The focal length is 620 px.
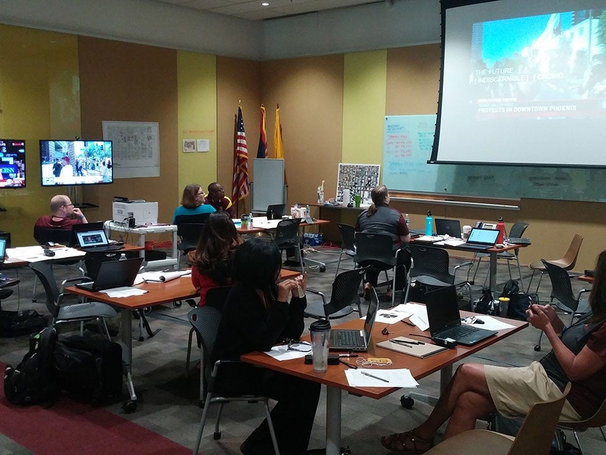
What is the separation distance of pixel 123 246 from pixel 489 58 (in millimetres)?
5579

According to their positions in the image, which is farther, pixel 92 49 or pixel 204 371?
pixel 92 49

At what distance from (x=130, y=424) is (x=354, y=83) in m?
7.80

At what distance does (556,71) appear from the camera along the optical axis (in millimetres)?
8043

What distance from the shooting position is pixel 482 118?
870cm

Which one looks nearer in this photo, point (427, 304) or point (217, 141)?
point (427, 304)

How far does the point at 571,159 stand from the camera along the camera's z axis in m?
7.99

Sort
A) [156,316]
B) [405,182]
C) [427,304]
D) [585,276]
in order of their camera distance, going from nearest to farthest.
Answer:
[427,304]
[585,276]
[156,316]
[405,182]

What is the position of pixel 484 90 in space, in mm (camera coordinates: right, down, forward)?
(2540, -1910, 8659)

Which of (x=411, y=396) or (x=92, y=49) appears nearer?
(x=411, y=396)

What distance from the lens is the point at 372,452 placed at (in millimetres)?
3370

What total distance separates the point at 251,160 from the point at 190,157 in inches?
54.2

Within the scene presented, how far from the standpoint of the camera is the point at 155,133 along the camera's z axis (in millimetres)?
10012

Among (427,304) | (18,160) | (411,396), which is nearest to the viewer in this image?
(427,304)

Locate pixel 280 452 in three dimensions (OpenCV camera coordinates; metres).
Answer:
(-0.11, 1.15, 3.17)

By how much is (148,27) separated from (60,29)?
4.94ft

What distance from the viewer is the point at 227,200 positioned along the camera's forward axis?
809 centimetres

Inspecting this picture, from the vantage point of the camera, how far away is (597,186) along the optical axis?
8.10 m

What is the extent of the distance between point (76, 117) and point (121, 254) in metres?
4.09

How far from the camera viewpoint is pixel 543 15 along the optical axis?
26.3 feet

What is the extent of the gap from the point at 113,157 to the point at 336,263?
3.75 m

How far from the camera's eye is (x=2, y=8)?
26.6 ft

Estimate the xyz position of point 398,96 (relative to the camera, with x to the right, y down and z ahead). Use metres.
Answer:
(1.51, -2.07, 9.82)
